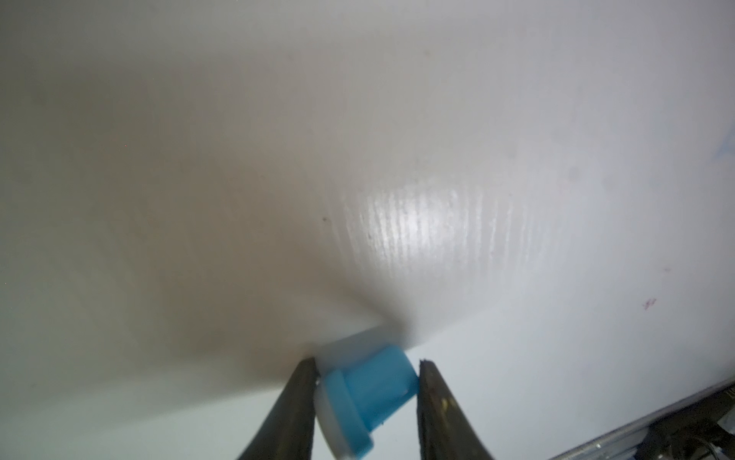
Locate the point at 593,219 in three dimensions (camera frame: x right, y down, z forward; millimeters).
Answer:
(89, -3, 100)

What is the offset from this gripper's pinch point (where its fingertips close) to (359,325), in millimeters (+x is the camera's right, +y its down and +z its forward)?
(-3, -17, 1)

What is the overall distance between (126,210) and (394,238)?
71 mm

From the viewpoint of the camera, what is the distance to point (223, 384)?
9.1cm

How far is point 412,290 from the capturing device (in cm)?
9.6

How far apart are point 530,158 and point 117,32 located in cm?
10.5

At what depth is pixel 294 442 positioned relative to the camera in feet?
0.224

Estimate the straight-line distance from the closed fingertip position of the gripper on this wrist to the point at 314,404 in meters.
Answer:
0.020

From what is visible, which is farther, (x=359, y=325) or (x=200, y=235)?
(x=359, y=325)

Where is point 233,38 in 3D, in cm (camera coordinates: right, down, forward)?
(-2.7, -3.7, 5.3)

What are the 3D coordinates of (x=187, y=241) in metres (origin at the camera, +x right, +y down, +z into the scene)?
(-0.048, 0.003, 0.068)

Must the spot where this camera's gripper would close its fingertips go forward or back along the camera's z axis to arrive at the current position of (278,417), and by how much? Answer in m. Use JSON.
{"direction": "back", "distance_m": 0.027}

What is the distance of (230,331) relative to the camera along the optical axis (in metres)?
0.083

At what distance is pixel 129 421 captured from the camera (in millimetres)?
87

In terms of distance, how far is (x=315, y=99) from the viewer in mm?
61

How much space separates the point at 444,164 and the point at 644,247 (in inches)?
4.54

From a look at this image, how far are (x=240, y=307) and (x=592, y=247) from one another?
0.450ft

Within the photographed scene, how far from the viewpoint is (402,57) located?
2.39 inches

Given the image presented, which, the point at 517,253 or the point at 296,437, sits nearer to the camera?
the point at 296,437

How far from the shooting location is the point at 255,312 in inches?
3.25

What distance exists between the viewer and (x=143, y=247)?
66 mm

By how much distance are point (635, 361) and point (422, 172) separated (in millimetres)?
208

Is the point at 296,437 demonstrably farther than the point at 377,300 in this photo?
No

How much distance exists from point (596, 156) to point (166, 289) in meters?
0.141

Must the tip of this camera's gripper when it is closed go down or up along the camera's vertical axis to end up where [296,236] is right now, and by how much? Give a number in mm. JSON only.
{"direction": "up", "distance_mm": 48}
